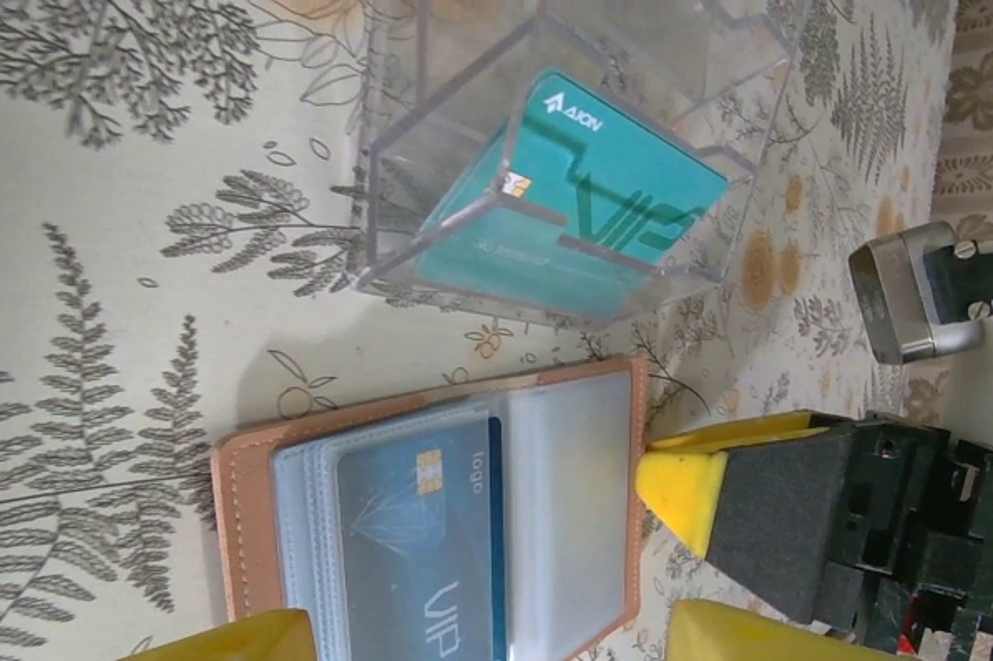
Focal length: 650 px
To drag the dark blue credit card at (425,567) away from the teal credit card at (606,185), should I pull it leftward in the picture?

yes

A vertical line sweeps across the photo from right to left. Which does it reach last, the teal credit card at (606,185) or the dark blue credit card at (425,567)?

the dark blue credit card

